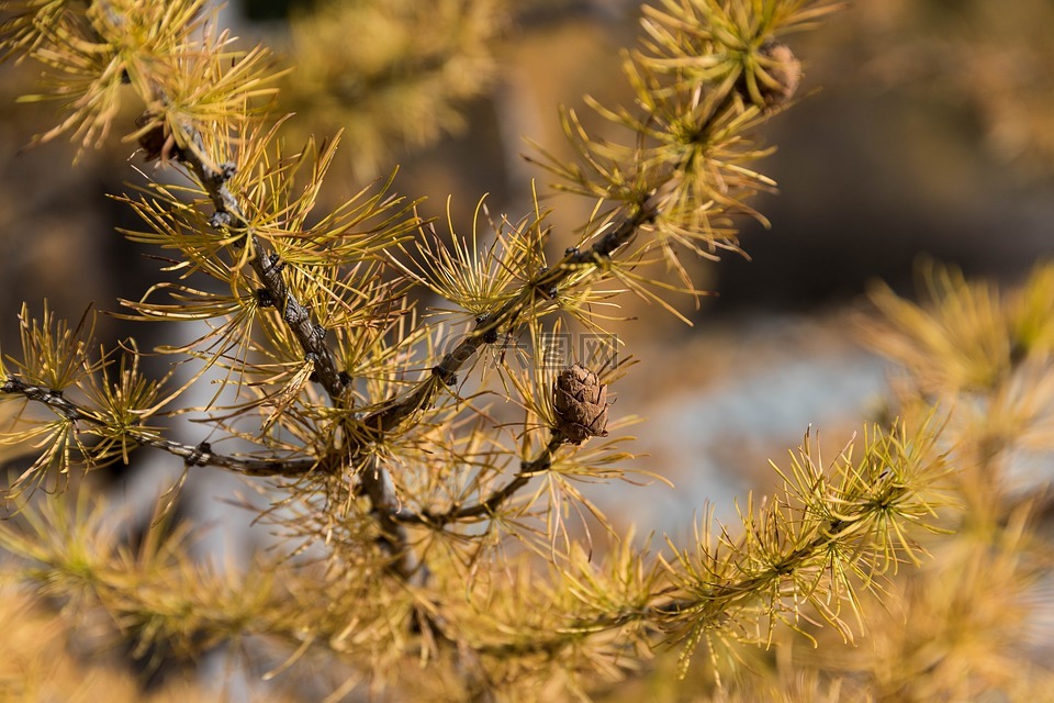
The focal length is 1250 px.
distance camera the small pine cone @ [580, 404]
From where the picture was taken, the small pine cone @ [580, 404] is about 16.0 inches away.
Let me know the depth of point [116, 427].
The photo places point [116, 427] at a depth of 16.8 inches.
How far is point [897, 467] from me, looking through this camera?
The camera's distance to point [897, 467] comes out to 16.6 inches.
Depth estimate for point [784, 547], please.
The photo places point [784, 547] at a depth of 17.7 inches.
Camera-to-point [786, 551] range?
The distance between the lens and point [786, 551] is 17.6 inches.
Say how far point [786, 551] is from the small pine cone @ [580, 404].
In the real scene, point [786, 551] and the small pine cone @ [580, 404] are separated by 4.0 inches, point to point.
